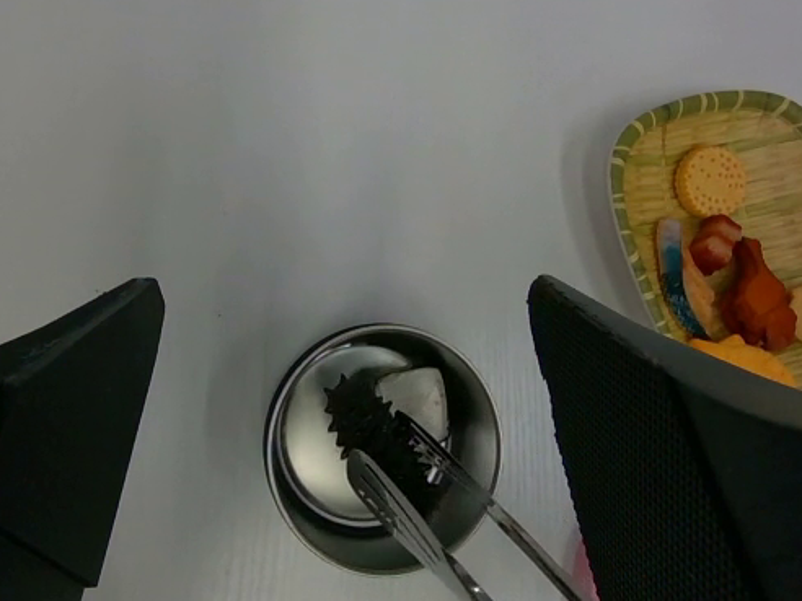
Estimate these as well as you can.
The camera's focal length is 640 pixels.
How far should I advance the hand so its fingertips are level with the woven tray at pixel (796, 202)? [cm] Around 19.4 centimeters forward.
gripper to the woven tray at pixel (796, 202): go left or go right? Right, I think.
